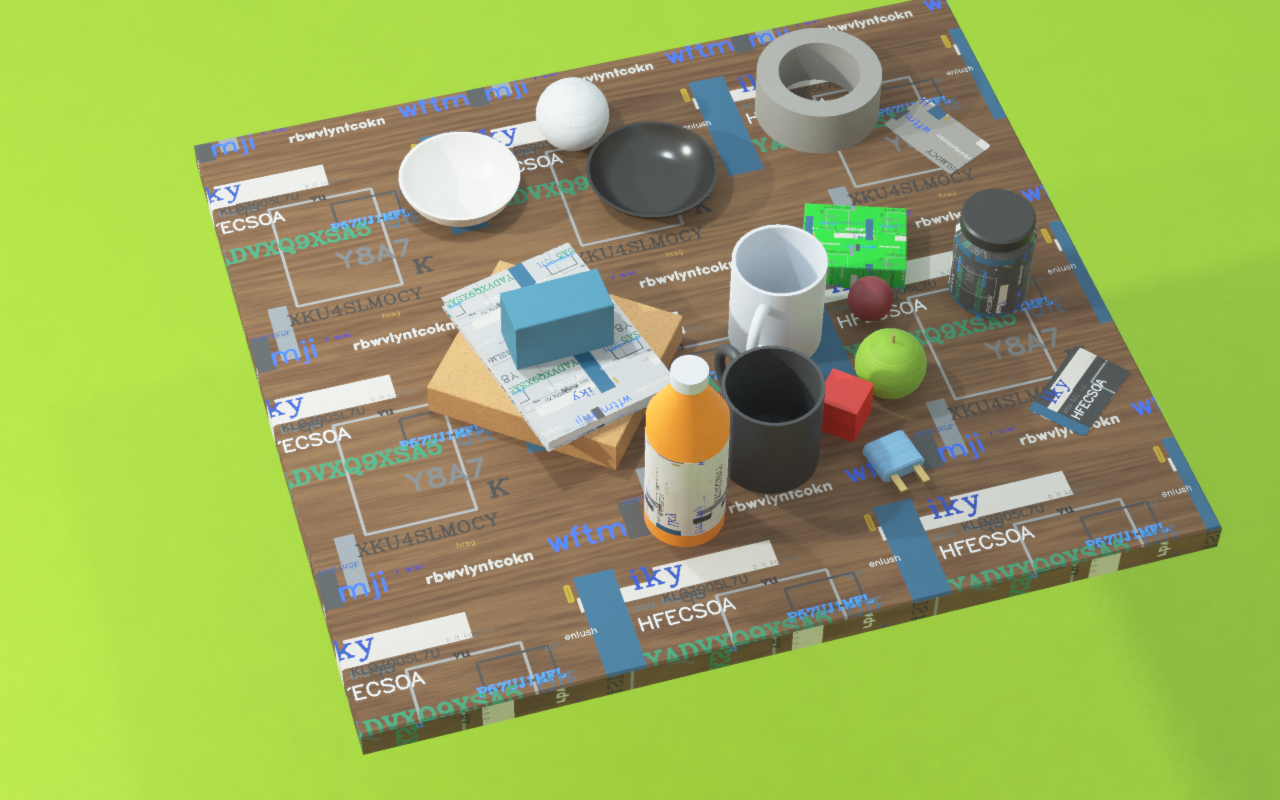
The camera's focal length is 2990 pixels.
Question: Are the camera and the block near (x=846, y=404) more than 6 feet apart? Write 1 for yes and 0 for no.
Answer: 1

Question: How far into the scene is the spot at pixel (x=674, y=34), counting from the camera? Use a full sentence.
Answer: The z-distance from the camera to the spot at pixel (x=674, y=34) is 12.6 feet.

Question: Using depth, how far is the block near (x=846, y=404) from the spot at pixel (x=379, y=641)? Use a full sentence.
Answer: A straight line from the block near (x=846, y=404) to the spot at pixel (x=379, y=641) would be 1.4 feet long.

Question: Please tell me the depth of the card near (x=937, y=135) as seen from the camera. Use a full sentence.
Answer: The card near (x=937, y=135) appears at a camera distance of 9.1 feet.

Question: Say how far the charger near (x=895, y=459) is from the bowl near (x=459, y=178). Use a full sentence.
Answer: The 3D distance between the charger near (x=895, y=459) and the bowl near (x=459, y=178) comes to 1.6 feet.

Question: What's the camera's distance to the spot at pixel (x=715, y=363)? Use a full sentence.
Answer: The estimated depth of the spot at pixel (x=715, y=363) from the camera is 8.3 feet.

